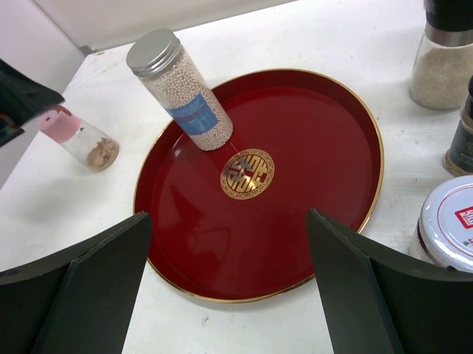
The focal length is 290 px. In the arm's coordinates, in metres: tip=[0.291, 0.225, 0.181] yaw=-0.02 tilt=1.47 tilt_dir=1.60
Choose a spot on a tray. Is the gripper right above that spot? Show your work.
Tray: at (229, 243)
Going straight down, the gripper lands at: (296, 281)
Error right in the picture ≈ -0.073 m
Error up in the picture ≈ 0.054 m
Picture right, in the arm's axes = (cos(yaw), sin(yaw)) = (cos(-0.02), sin(-0.02)) = (1.000, -0.020)
Picture up, in the arm's axes = (-sin(yaw), cos(yaw)) = (0.020, 1.000)
Move = error right × picture right + error up × picture up = -0.073 × (1.000, -0.020) + 0.054 × (0.020, 1.000) = (-0.072, 0.055) m
Goal = tip + move = (0.291, 0.225) + (-0.072, 0.055) = (0.219, 0.280) m
Length of the move = √((-0.072)² + 0.055²) = 0.091 m
Lined up (within 0.02 m)? 0.091 ≥ 0.02, so no
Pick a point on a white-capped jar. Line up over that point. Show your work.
White-capped jar: at (158, 59)
Going straight down, the gripper lands at: (296, 281)
Error right in the picture ≈ -0.077 m
Error up in the picture ≈ 0.184 m
Picture right, in the arm's axes = (cos(yaw), sin(yaw)) = (cos(-0.02), sin(-0.02)) = (1.000, -0.020)
Picture up, in the arm's axes = (-sin(yaw), cos(yaw)) = (0.020, 1.000)
Move = error right × picture right + error up × picture up = -0.077 × (1.000, -0.020) + 0.184 × (0.020, 1.000) = (-0.073, 0.186) m
Goal = tip + move = (0.291, 0.225) + (-0.073, 0.186) = (0.218, 0.411) m
Length of the move = √((-0.073)² + 0.186²) = 0.200 m
Lined up already (within 0.02 m)? 0.200 ≥ 0.02, so no
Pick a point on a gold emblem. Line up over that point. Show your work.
Gold emblem: at (247, 175)
Going straight down, the gripper lands at: (296, 281)
Error right in the picture ≈ -0.049 m
Error up in the picture ≈ 0.136 m
Picture right, in the arm's axes = (cos(yaw), sin(yaw)) = (cos(-0.02), sin(-0.02)) = (1.000, -0.020)
Picture up, in the arm's axes = (-sin(yaw), cos(yaw)) = (0.020, 1.000)
Move = error right × picture right + error up × picture up = -0.049 × (1.000, -0.020) + 0.136 × (0.020, 1.000) = (-0.046, 0.137) m
Goal = tip + move = (0.291, 0.225) + (-0.046, 0.137) = (0.245, 0.362) m
Length of the move = √((-0.046)² + 0.137²) = 0.145 m
Lined up already (within 0.02 m)? 0.145 ≥ 0.02, so no
